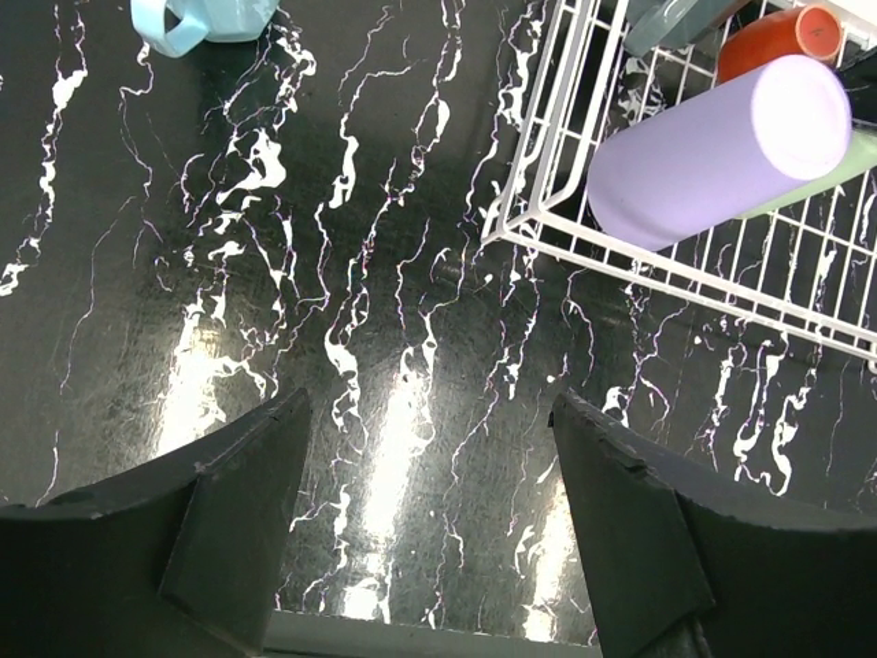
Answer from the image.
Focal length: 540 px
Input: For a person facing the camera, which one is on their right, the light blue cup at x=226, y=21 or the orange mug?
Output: The light blue cup.
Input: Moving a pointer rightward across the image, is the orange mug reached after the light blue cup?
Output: Yes.
